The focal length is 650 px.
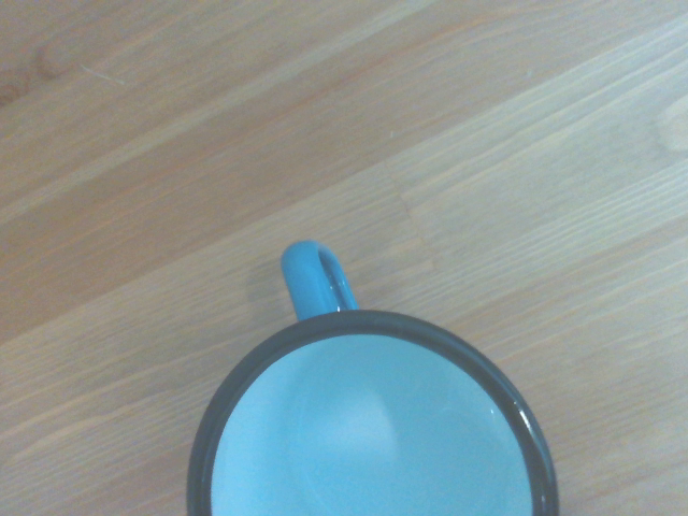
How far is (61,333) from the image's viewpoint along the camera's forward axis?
0.867 feet

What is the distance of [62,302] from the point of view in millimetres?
265

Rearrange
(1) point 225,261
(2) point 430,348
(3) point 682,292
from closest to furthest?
(2) point 430,348 < (3) point 682,292 < (1) point 225,261

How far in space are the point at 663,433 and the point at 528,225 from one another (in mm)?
84

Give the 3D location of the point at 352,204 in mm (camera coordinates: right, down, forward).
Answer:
(4, -23, 248)

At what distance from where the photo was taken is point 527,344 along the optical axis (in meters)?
0.232

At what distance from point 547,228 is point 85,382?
188 mm

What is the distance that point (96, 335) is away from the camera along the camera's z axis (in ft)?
0.859

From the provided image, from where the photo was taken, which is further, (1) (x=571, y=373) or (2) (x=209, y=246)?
(2) (x=209, y=246)

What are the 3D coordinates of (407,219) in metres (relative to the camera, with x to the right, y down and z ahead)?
(0.025, -0.017, 0.244)

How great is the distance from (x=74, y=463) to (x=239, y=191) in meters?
0.126

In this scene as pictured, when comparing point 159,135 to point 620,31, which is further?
point 159,135

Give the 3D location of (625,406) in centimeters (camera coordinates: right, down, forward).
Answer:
(9.8, 4.9, 22.6)

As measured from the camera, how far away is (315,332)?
166 millimetres

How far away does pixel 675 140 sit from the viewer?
0.755 ft

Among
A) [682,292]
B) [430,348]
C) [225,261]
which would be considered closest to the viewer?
[430,348]

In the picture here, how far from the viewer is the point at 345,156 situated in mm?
250

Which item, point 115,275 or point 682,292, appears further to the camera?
point 115,275

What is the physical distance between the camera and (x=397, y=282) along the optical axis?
24.2 cm

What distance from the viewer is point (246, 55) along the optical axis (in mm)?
261

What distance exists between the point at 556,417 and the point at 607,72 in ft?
0.410

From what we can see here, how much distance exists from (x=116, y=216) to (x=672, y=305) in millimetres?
211

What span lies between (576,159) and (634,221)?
0.030 meters
